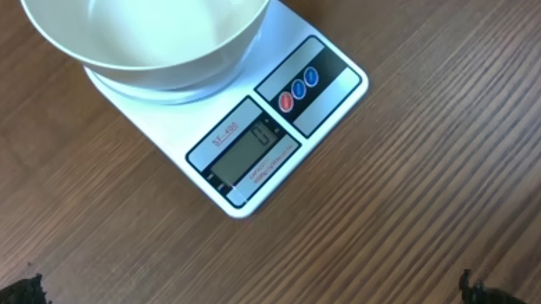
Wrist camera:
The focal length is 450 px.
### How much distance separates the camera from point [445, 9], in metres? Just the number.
0.391

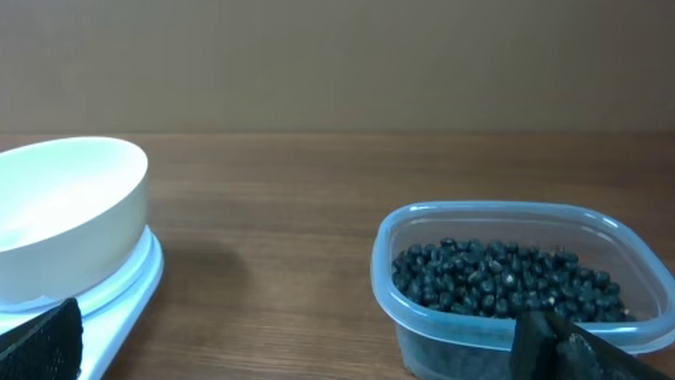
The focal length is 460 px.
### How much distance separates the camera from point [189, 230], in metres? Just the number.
0.441

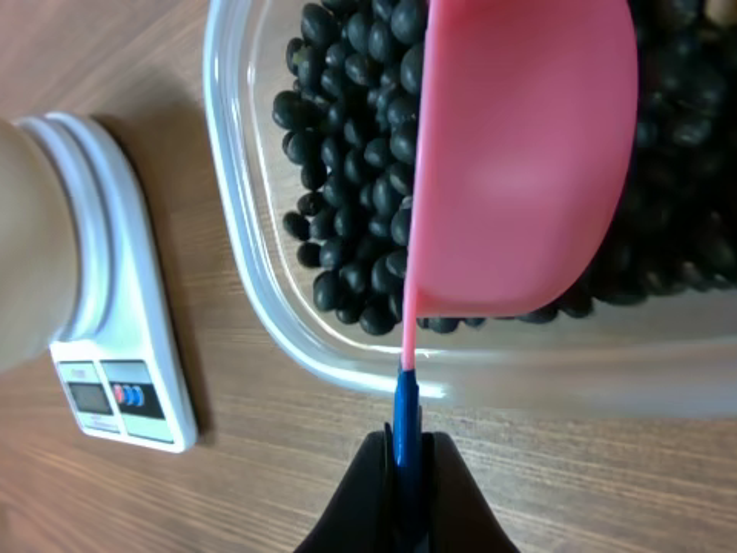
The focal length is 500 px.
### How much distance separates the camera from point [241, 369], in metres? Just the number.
0.281

